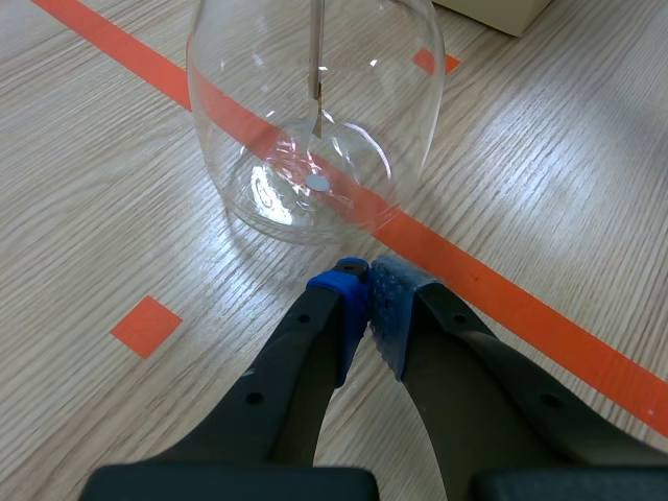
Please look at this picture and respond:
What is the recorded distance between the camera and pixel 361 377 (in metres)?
0.15

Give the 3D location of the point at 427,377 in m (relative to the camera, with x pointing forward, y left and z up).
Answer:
(0.100, -0.022, -0.029)

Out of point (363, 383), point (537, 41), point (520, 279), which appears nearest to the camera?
point (363, 383)

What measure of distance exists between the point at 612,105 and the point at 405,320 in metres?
0.21

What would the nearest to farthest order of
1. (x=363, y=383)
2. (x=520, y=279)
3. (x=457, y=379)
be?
(x=457, y=379), (x=363, y=383), (x=520, y=279)

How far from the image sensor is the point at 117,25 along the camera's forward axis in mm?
251

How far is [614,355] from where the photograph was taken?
0.533 ft

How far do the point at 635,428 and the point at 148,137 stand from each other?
0.25 metres

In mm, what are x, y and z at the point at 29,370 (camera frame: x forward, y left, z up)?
(153, 115, -42)

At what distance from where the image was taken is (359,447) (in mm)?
144

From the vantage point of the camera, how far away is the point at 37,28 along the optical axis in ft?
0.81

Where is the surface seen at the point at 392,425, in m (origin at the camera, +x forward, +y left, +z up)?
(0.148, -0.020, -0.060)

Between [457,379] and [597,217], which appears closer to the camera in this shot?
[457,379]

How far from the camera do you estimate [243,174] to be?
0.20 meters

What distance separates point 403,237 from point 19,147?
7.67 inches

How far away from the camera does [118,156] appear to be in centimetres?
20.2

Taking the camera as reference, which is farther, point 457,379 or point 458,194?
point 458,194

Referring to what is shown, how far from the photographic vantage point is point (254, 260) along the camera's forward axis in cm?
17.7

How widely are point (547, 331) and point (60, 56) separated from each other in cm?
29.5

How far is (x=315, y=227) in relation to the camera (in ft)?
0.61

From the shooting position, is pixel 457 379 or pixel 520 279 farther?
pixel 520 279

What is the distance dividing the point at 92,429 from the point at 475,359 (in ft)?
0.45

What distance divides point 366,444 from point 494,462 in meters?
0.08
